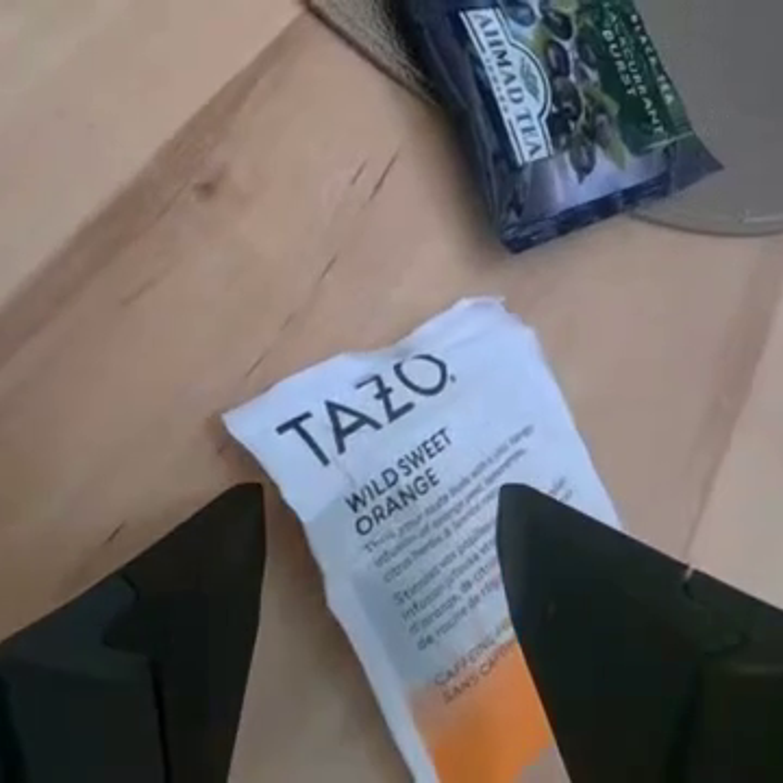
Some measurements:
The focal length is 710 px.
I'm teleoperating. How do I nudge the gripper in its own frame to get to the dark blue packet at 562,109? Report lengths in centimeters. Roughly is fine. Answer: 4 cm right, then 6 cm up, then 6 cm forward
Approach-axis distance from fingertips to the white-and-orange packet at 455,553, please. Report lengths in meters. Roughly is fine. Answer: 0.01 m
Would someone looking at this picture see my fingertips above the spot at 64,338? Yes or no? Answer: no
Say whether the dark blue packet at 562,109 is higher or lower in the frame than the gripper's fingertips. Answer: higher
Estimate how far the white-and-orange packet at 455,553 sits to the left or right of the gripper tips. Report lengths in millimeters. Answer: 14 mm right
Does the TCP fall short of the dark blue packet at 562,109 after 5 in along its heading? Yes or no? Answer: no
